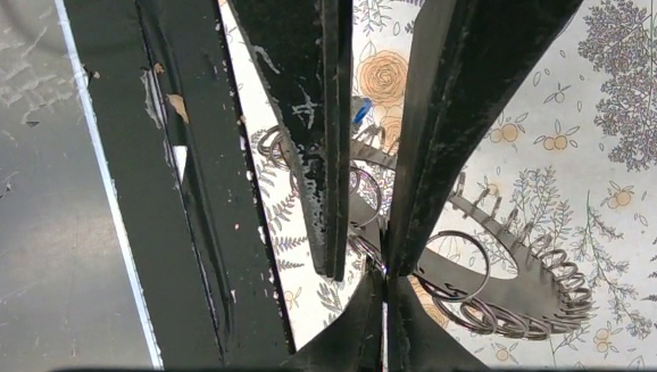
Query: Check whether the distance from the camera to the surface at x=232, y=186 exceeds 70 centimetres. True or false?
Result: false
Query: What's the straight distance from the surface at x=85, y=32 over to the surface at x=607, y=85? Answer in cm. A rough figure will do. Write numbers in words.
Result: forty centimetres
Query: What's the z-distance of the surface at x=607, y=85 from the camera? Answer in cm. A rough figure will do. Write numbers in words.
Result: thirty-two centimetres
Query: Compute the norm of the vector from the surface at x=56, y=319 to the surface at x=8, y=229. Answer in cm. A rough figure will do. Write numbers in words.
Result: nine centimetres
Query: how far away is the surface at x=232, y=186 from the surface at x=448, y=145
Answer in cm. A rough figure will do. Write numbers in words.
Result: thirty-three centimetres
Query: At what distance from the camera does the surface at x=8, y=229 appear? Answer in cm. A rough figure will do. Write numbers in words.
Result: forty-six centimetres
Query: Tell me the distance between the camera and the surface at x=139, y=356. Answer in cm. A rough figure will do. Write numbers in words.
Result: forty-five centimetres
